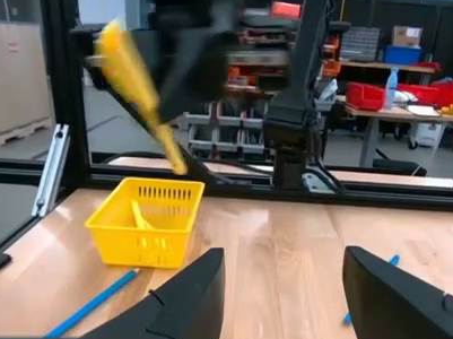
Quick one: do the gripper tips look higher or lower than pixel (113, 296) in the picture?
In the picture, the gripper tips appear higher than pixel (113, 296).
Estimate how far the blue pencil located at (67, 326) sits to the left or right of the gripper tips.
I'd say 172 millimeters to the left.
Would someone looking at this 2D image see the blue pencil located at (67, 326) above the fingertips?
No.
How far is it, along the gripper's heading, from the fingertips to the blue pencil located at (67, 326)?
The blue pencil located at (67, 326): 165 millimeters.
